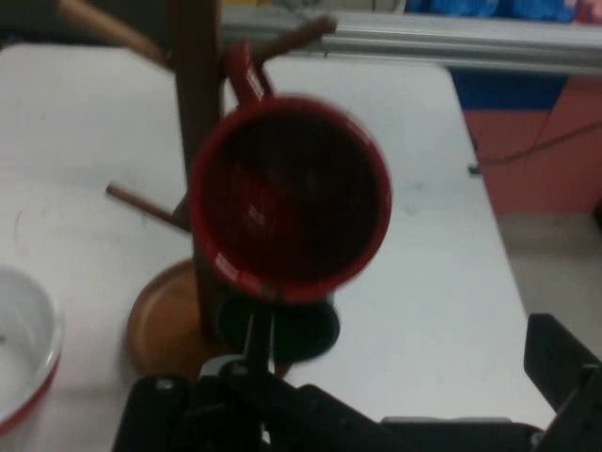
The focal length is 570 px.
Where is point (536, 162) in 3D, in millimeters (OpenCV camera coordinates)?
(526, -141, 1283)

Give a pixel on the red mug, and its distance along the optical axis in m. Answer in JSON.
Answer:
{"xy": [290, 193], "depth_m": 0.359}

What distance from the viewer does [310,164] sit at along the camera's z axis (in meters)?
0.345

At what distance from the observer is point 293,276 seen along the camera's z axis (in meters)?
0.306

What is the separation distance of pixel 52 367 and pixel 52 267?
150mm

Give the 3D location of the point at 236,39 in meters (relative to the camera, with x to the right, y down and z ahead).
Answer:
(-0.106, -0.304, 0.933)

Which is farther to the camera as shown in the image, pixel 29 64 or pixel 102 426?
pixel 29 64

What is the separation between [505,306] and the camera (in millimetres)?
543

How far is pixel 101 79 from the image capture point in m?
0.723

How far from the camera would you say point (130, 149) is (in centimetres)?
64.6

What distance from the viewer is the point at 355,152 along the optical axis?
30.9 cm

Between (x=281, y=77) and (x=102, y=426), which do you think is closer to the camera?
(x=102, y=426)

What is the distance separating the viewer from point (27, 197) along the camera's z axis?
0.589 m

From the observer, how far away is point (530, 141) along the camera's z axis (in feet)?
4.023

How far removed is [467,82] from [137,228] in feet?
2.487

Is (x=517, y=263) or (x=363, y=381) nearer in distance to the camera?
(x=363, y=381)

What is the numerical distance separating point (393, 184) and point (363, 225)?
13.79 inches

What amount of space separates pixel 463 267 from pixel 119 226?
346 millimetres
